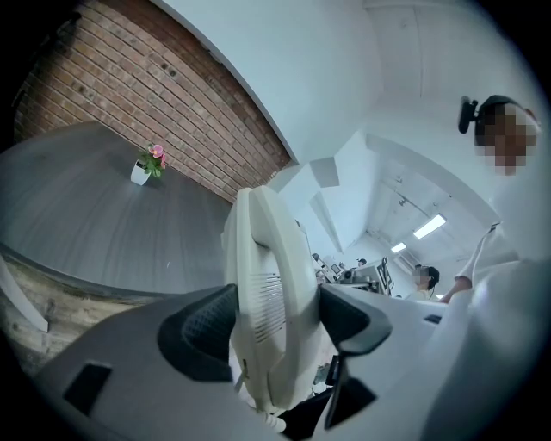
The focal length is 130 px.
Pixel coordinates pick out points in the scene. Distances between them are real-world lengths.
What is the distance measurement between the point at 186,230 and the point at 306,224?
188.4 cm

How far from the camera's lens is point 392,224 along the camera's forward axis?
126.46 inches

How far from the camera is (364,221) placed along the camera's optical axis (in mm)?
3802

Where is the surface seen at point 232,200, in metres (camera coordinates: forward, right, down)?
(1.103, -0.374, -0.188)

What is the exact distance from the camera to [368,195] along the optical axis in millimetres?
2512

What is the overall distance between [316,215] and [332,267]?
7.207 feet

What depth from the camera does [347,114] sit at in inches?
37.31

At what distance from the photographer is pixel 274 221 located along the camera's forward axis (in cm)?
9.3

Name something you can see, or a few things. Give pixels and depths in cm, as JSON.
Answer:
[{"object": "handset", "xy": [299, 297], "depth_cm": 7.4}]

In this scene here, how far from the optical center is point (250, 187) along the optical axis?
44.01 inches

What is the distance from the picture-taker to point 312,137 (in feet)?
3.128

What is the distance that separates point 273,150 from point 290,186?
343 mm

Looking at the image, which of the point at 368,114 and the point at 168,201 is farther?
the point at 368,114

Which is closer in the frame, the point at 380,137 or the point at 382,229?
the point at 380,137

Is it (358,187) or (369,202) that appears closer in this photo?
(358,187)

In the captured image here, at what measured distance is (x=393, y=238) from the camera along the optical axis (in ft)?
12.112

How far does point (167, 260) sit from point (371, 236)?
5933 mm

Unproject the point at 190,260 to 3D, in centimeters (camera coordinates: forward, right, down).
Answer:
(34.0, -25.3, 11.7)
